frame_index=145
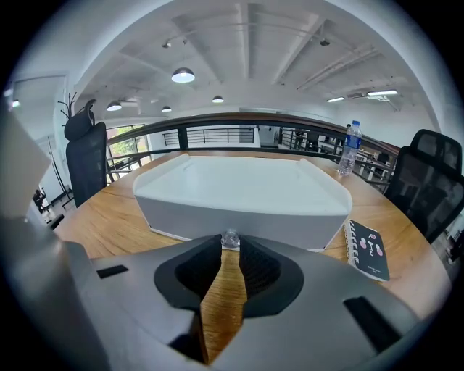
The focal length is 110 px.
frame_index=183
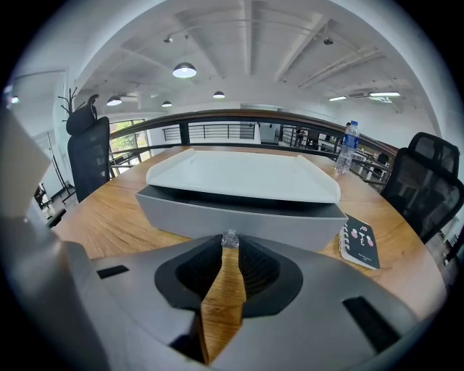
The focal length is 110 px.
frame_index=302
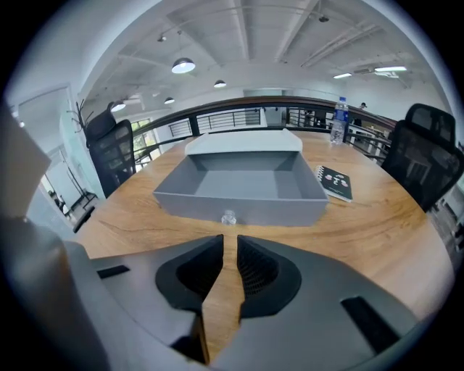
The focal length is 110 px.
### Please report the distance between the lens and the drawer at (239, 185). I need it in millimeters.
roughly 216 millimetres

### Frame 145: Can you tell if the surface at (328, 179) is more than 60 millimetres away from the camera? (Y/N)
Y

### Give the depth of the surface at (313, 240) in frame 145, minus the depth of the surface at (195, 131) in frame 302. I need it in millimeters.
-747 millimetres

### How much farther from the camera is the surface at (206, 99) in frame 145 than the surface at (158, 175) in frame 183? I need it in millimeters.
4677 millimetres

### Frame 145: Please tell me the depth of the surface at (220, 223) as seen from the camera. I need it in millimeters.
roughly 110 millimetres

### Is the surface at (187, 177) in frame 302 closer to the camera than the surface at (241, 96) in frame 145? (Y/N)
Y

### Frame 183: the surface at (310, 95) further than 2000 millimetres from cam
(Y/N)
Y

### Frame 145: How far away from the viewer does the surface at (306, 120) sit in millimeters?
roughly 566 millimetres

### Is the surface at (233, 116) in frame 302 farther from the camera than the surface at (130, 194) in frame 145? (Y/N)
Y

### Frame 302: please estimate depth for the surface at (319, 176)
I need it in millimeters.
roughly 202 millimetres

